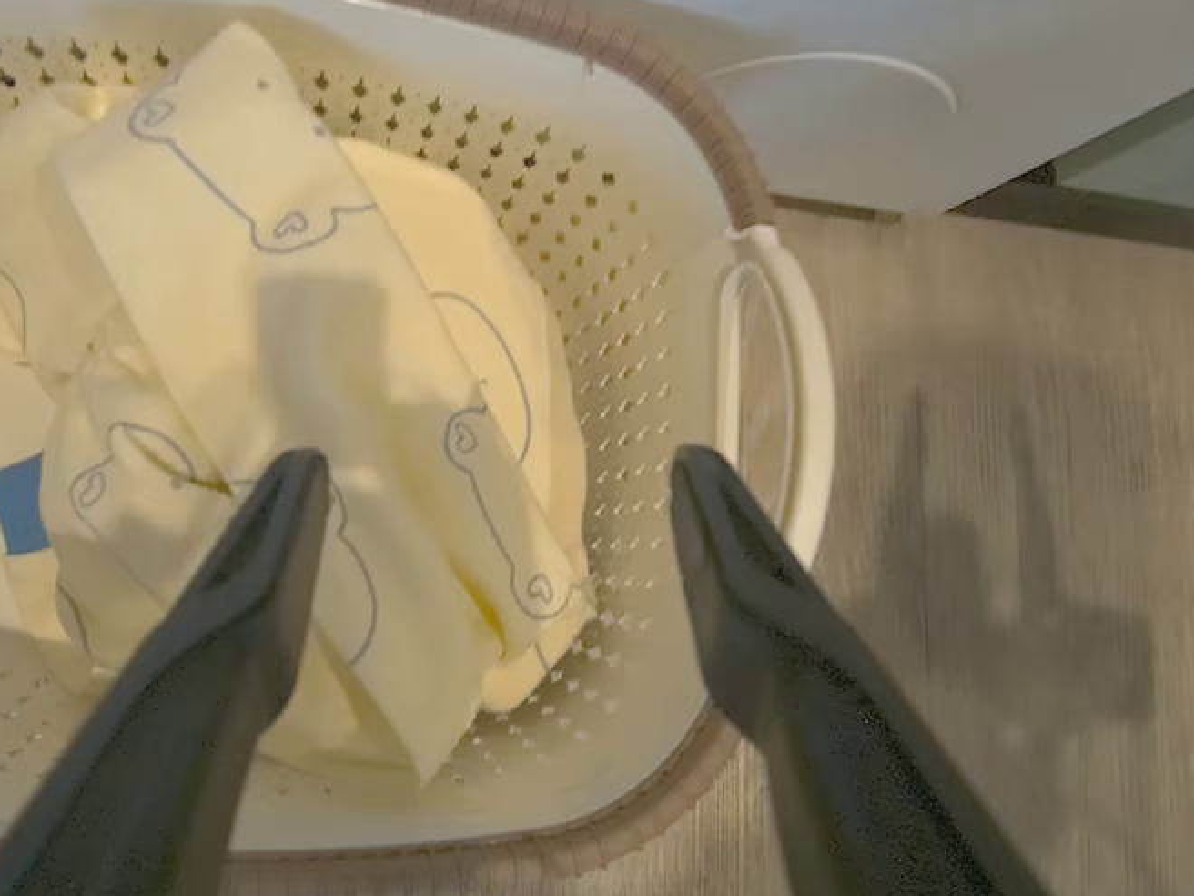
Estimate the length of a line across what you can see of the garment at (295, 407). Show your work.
Real size ≈ 16.5 cm
Edge pixels: (46, 450), (563, 362)
Size in the image = √((563 - 46)² + (450 - 362)²) = 524 px
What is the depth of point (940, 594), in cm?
40.8
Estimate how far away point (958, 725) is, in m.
0.399
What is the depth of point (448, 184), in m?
0.301
